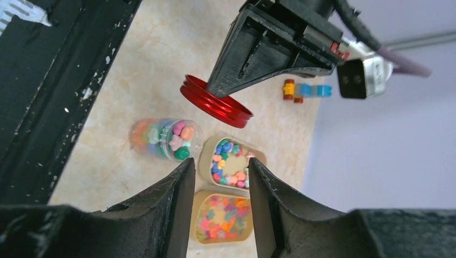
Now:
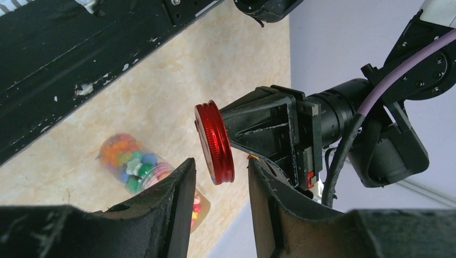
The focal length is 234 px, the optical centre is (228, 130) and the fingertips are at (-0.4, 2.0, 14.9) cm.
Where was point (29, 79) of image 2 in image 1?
[36, 101]
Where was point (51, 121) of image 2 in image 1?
[74, 129]
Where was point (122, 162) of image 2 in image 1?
[155, 143]
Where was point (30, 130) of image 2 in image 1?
[63, 143]
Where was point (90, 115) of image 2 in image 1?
[103, 113]
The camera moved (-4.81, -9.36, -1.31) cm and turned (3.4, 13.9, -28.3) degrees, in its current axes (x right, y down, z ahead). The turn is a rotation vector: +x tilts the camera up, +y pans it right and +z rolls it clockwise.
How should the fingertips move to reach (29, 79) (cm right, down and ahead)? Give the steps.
Match in image 1: (36, 101)
Lens distortion: small
Without the rotation = (36, 101) rotated by (-3.4, -13.9, 28.3) degrees = (-29, -16)
Shift in y = -16 - 79 = -95 px
Pixels from centre = -16 - 130 = -146 px
Depth = (focal length * move down - pixels from centre * move ahead) / shift = (234 * (-9.36) - (-146) * (-1.31)) / (-95) = (-2190.24 - 191.26) / (-95) = -2381.5 / (-95) = 25.1 cm
Right of the camera ≈ -21.7 cm
Down from the camera ≈ -5.6 cm
Offset = (right, down, depth) - fingertips = (-21.7, -5.6, 25.1) - (-0.4, 2.0, 14.9) = (-21.3, -7.6, 10.2) cm
Would the fingertips close on that exact spot? no
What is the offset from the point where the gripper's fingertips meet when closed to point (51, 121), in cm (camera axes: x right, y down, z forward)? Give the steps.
Match in image 1: (74, 129)
Lens distortion: small
Without the rotation = (74, 129) rotated by (-3.4, -13.9, 28.3) degrees = (1, 40)
Shift in y = 40 - 121 = -81 px
Pixels from centre = 40 - 130 = -90 px
Depth = (focal length * move down - pixels from centre * move ahead) / shift = (234 * (-9.36) - (-90) * (-1.31)) / (-81) = (-2190.24 - 117.9) / (-81) = -2308.14 / (-81) = 28.5 cm
Right of the camera ≈ -21.8 cm
Down from the camera ≈ -1.2 cm
Offset = (right, down, depth) - fingertips = (-21.8, -1.2, 28.5) - (-0.4, 2.0, 14.9) = (-21.4, -3.2, 13.6) cm
Would the fingertips close on that exact spot? no
